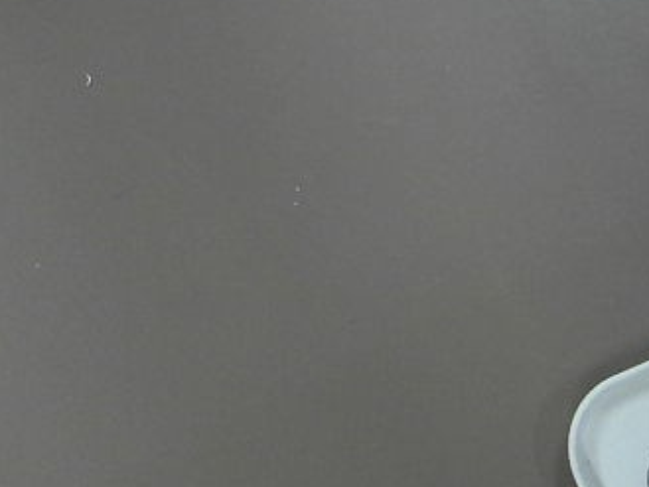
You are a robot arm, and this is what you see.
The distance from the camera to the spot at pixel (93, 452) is 0.414 meters.
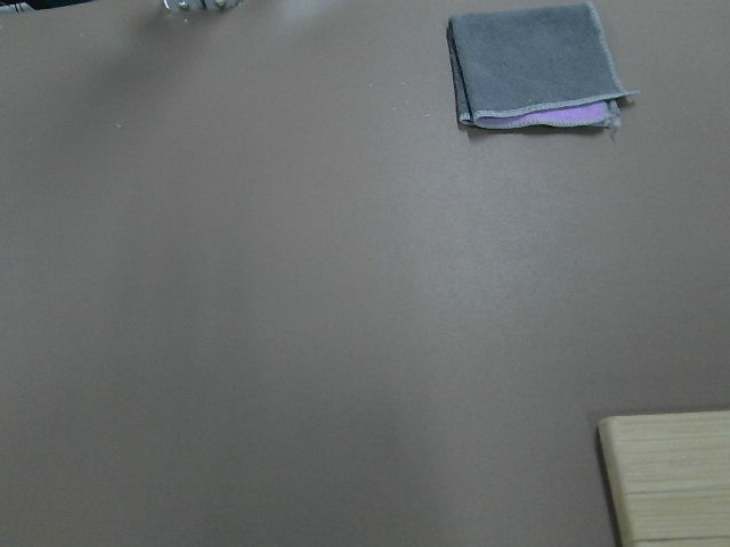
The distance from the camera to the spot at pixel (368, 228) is 0.380 meters.
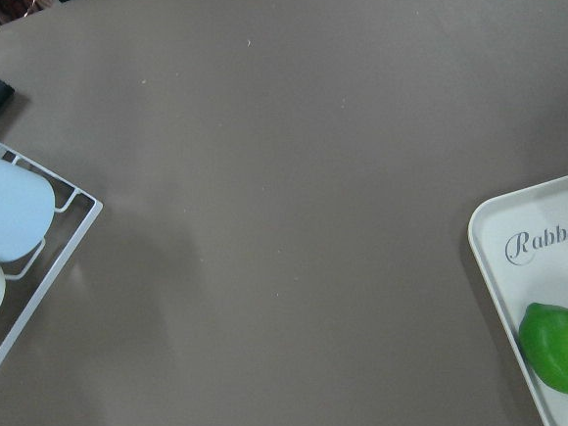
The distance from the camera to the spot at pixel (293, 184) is 0.440 meters.
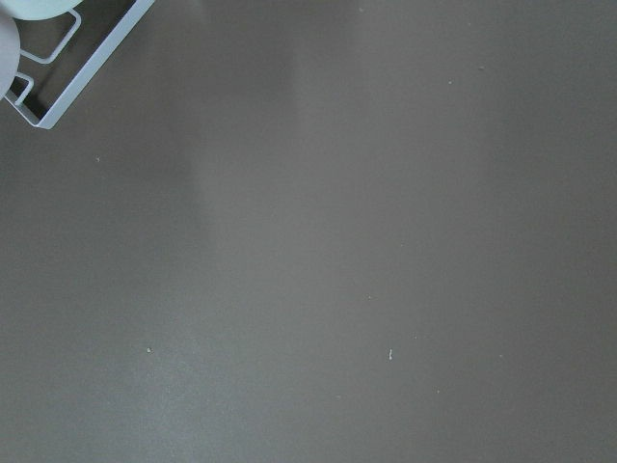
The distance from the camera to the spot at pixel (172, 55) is 0.329 meters.
